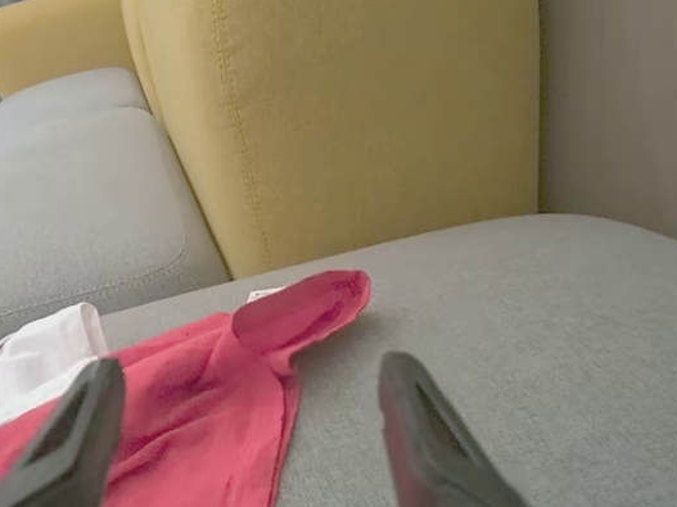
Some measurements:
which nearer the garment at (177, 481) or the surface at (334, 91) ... garment at (177, 481)
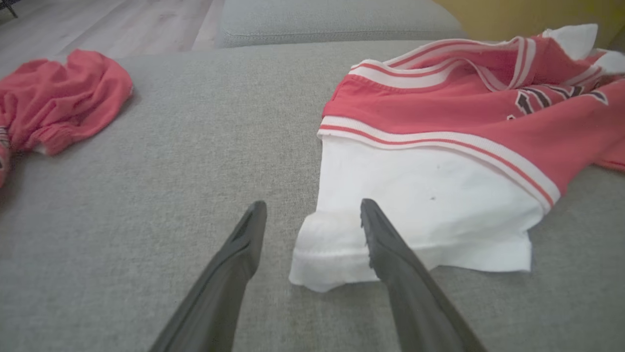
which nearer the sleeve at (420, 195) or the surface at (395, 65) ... sleeve at (420, 195)
